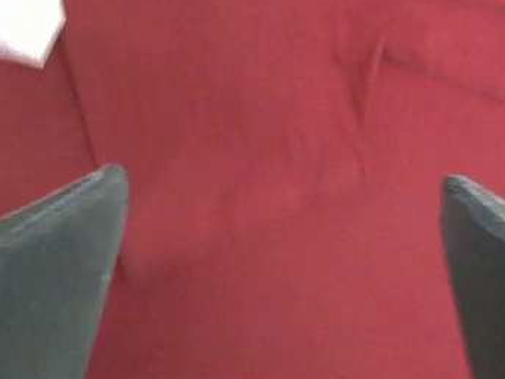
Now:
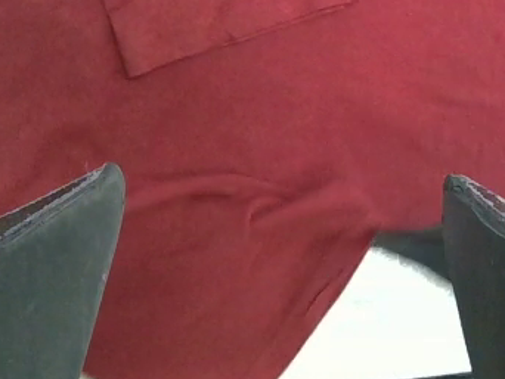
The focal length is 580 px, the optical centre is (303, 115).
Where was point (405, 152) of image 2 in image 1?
[410, 333]
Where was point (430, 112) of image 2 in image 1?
[438, 289]
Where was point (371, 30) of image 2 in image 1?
[379, 211]
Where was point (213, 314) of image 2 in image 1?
out of view
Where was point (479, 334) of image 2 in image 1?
on the gripper
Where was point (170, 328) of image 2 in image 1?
out of view
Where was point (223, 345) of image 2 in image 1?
out of view
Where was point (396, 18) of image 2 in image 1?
[406, 196]
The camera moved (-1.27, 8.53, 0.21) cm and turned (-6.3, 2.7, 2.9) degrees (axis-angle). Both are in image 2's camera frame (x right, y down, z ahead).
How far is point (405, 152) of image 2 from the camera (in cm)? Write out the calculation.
Same point in image 1: (410, 333)
Lens distortion: small
With the camera's turn undone = (410, 333) rotated by (6.3, -2.7, -2.9) degrees = (388, 257)
Disparity in y = 257 - 152 = 105 px
Pixels from centre = 257 - 115 = 142 px
Depth = (focal length × move down - pixels from centre × move ahead) / disparity = (580 × 8.53 - 142 × 0.21) / 105 = (4947.4 - 29.82) / 105 = 4917.58 / 105 = 46.8 cm
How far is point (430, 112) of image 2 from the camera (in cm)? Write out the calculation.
Same point in image 1: (438, 289)
Lens distortion: small
With the camera's turn undone = (438, 289) rotated by (6.3, -2.7, -2.9) degrees = (413, 214)
Disparity in y = 214 - 112 = 102 px
Pixels from centre = 214 - 115 = 99 px
Depth = (focal length × move down - pixels from centre × move ahead) / disparity = (580 × 8.53 - 99 × 0.21) / 102 = (4947.4 - 20.79) / 102 = 4926.61 / 102 = 48.3 cm
